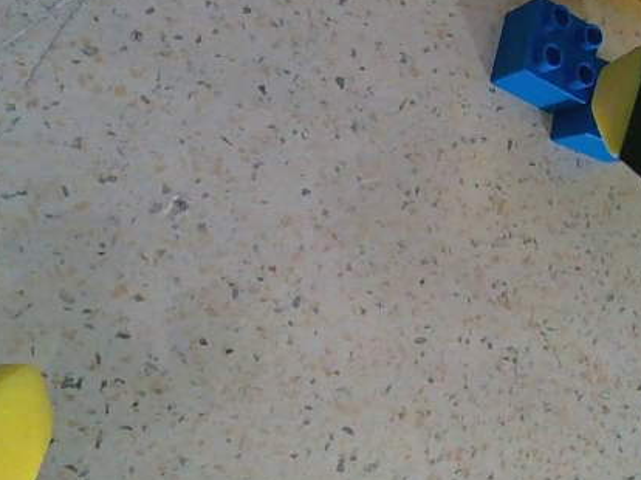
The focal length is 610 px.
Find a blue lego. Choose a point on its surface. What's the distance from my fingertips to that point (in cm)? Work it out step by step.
Where the fingertips would meet: pixel (345, 398), depth ≈ 9.3 cm
Blue lego: pixel (545, 62), depth ≈ 21.3 cm
Forward = object depth − fingertip depth = 21.3 − 9.3 = 12.0 cm
Right of the fingertips ≈ 7.3 cm
Down from the fingertips ≈ -7.5 cm
Total distance = √(forward² + right² + down²) = √(12.0² + 7.3² + (-7.5)²) = 15.9 cm
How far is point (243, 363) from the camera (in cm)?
18.2
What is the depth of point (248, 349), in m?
0.184
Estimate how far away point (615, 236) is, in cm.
24.9
